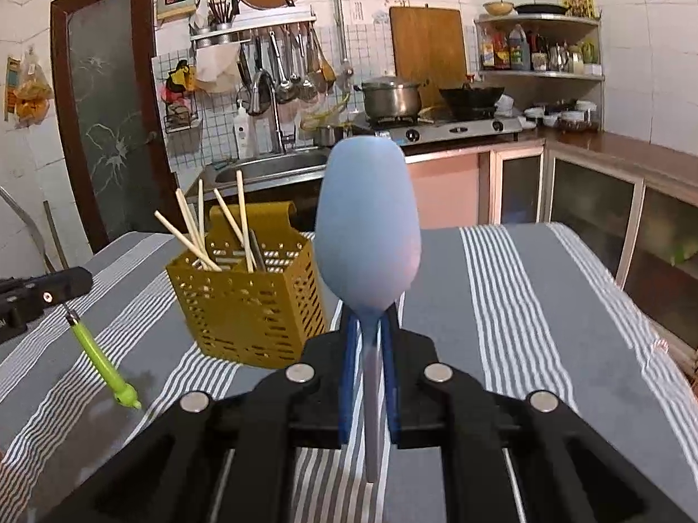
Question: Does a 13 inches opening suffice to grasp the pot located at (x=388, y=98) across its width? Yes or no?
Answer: Yes

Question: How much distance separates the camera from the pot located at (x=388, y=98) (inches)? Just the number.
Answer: 52.5

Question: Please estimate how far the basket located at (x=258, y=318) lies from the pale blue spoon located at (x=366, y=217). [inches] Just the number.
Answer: 10.2

